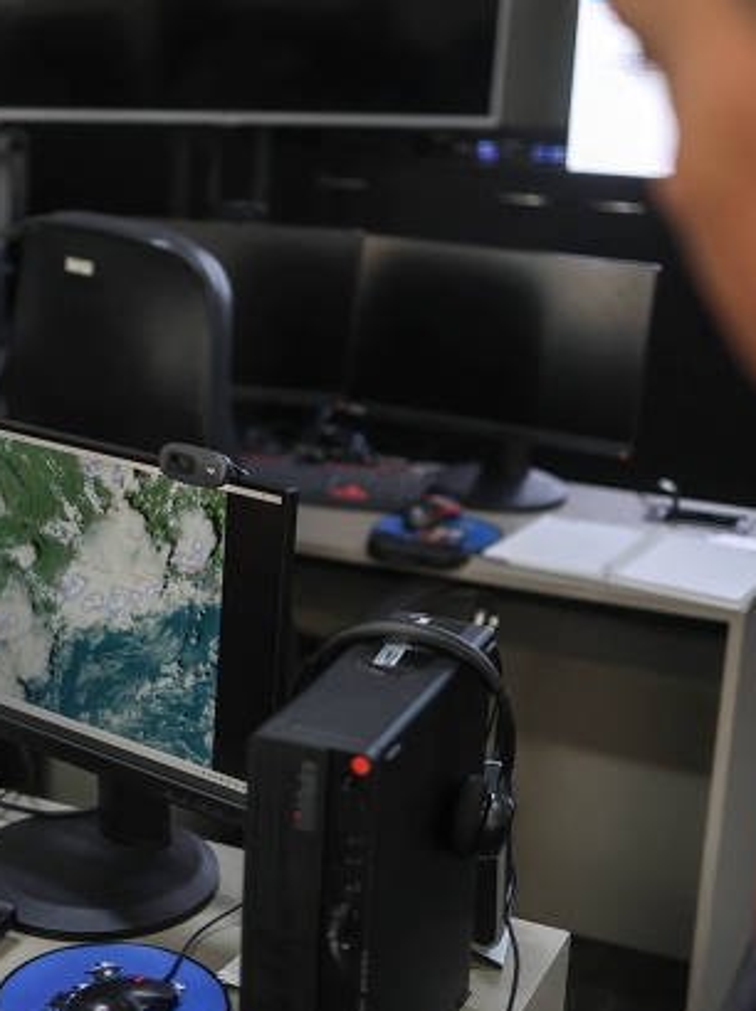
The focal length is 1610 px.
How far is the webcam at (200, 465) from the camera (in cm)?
146.1
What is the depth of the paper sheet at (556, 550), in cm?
281.2
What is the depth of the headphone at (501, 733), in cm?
139.5
